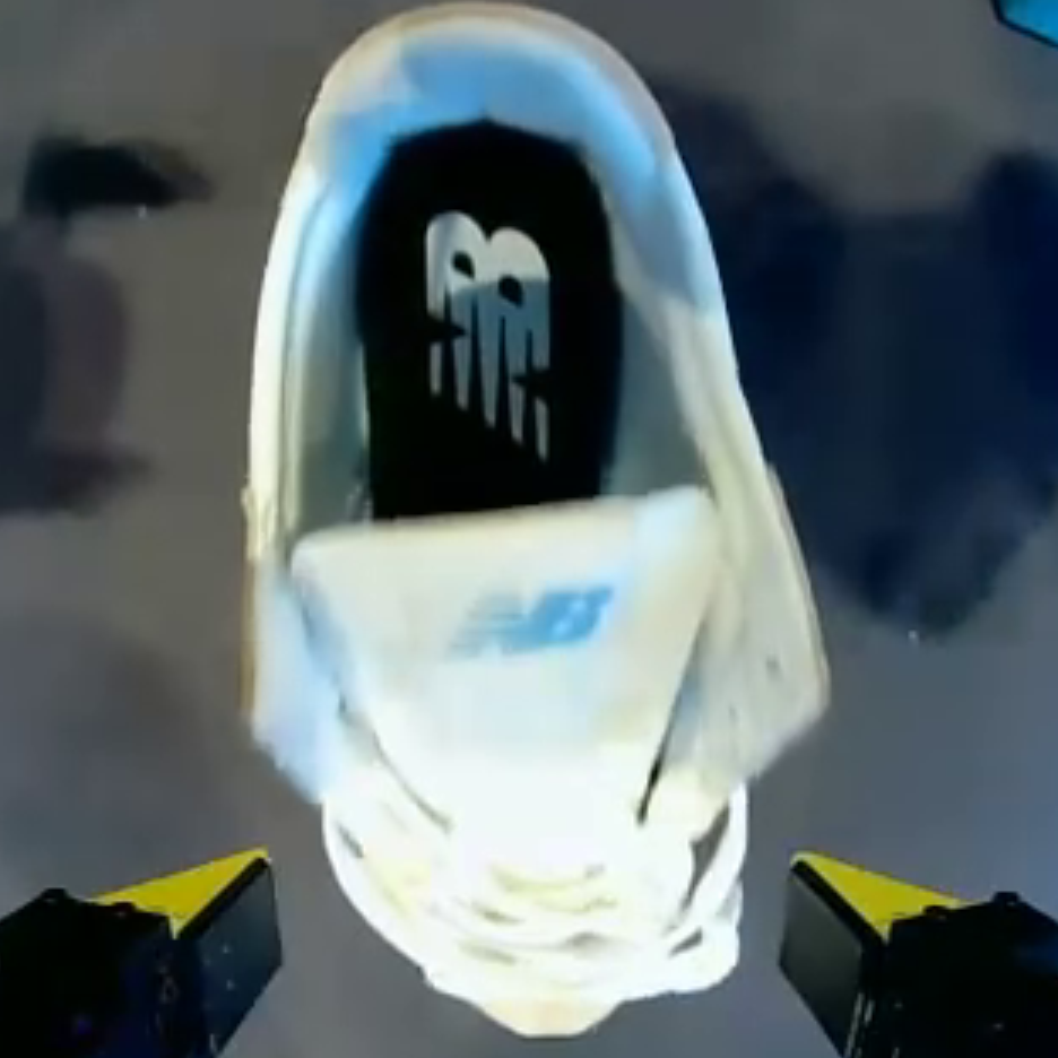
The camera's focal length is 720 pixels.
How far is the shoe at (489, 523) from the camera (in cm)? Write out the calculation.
True size ≈ 9.3 cm
Edges: (248, 593), (756, 446)
Size in pixels = √((756 − 248)² + (593 − 446)²) = 529 px
Distance from the camera = focal length × true size ÷ size in pixels = 720 × 9.3 ÷ 529 = 12.7 cm
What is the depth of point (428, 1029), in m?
0.294
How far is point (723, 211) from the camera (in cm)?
18.3
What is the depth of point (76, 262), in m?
0.177
